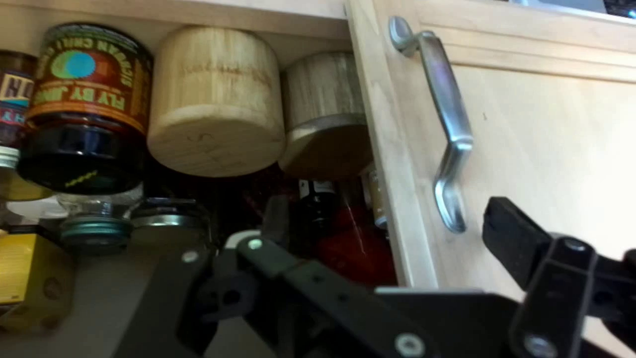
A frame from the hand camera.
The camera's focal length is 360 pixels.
Query: Straight-line distance, the closed door near x=536, y=164 to the spot at x=359, y=224?
Result: Around 19.1 cm.
Query: Who's farther from the camera here, the closed door near x=536, y=164 or the spot at x=492, y=269?
Result: The closed door near x=536, y=164, by depth.
Query: For this image, determine the depth of the spot at x=437, y=303.
Result: The camera is 9.2 cm from the spot at x=437, y=303.
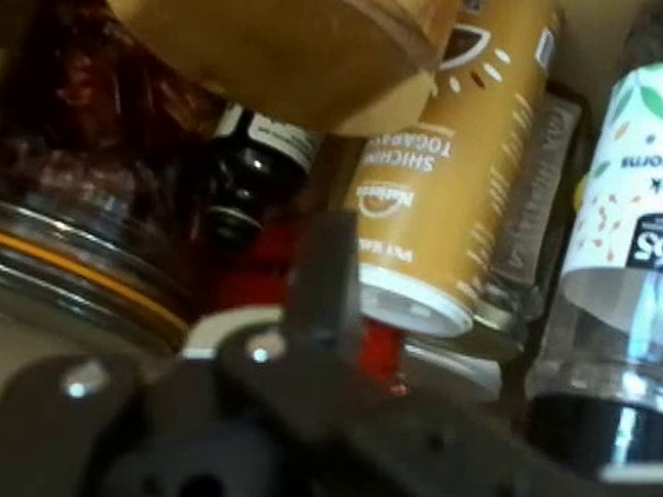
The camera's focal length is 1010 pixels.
Query: Straight-line distance, the spot at x=463, y=449 to the tan can near x=471, y=142?
Result: Around 21.4 cm.
Query: Who's farther from the camera here, the spot at x=173, y=101 or the tan can near x=471, y=142?
Result: The spot at x=173, y=101, by depth.
Query: For this image, determine the depth of the spot at x=370, y=191.
Result: The camera is 29.9 cm from the spot at x=370, y=191.
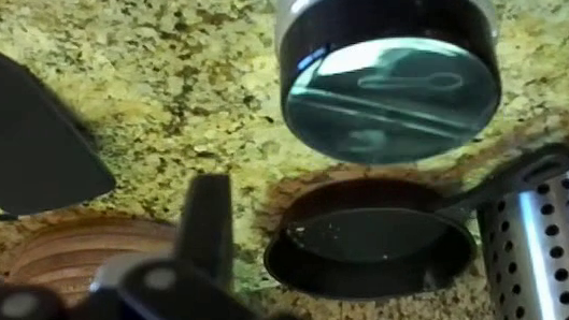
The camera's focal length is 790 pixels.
Query: Straight-line distance, the spot at x=471, y=107 to the spot at x=378, y=211?
Result: Around 33.6 cm.
Query: Who's farther from the camera here, the spot at x=378, y=211 or the spot at x=398, y=84?
Result: The spot at x=378, y=211, by depth.
Query: For this image, determine the depth of the spot at x=415, y=200.
Result: The camera is 55.9 cm from the spot at x=415, y=200.
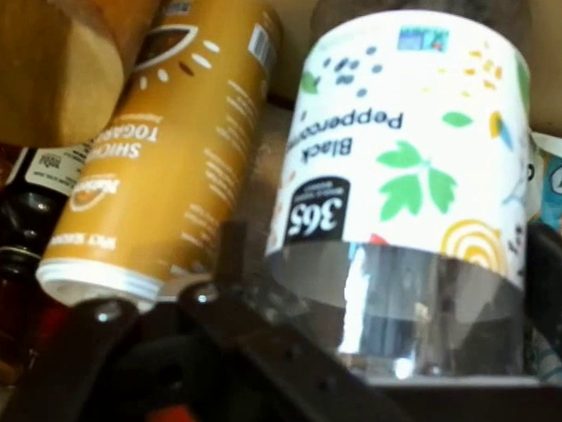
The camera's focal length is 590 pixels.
Query: Straight-line distance, the spice bottle near x=401, y=147 to the wooden container near x=24, y=18?
Result: Around 9.2 cm.
Query: Who's farther from the camera here, the wooden container near x=24, y=18 or the spot at x=286, y=4?
Result: The spot at x=286, y=4, by depth.
Query: For this image, determine the depth of the spice bottle near x=401, y=147.
Result: The camera is 13.2 cm from the spice bottle near x=401, y=147.
